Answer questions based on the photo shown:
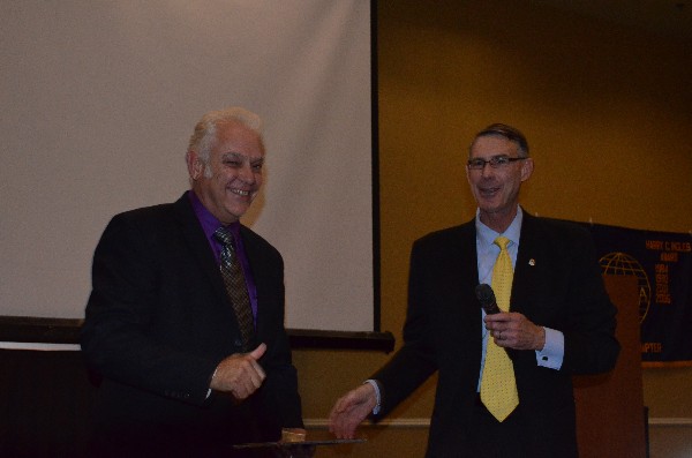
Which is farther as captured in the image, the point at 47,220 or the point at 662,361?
the point at 662,361

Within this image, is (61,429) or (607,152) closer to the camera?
(61,429)

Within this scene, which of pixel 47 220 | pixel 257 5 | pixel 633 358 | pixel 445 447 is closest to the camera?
pixel 445 447

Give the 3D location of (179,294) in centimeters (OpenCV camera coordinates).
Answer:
(-51, 20, 275)

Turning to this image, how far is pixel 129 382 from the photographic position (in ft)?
8.35

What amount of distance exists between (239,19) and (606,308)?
8.38 feet

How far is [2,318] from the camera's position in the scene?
12.3 feet

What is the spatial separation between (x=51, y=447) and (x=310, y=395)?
174 centimetres

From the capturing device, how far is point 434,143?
6.10m

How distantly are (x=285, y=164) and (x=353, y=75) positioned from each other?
698 millimetres

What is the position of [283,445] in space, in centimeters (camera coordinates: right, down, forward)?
(-14, 47, 195)

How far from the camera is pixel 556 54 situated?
684 cm

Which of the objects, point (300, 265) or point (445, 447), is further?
point (300, 265)

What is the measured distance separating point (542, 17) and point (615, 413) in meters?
2.98

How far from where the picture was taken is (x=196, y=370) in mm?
2461

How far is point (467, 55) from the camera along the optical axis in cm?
634

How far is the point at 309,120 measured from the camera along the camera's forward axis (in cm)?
482

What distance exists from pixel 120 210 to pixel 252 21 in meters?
1.24

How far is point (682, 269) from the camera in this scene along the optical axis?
23.8 feet

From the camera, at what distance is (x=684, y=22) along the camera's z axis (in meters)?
7.20

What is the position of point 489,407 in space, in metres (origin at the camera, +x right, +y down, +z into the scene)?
(0.44, 0.55, 2.72)

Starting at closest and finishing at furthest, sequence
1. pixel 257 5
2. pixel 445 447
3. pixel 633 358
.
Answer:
pixel 445 447
pixel 257 5
pixel 633 358

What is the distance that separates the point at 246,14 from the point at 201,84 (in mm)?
479
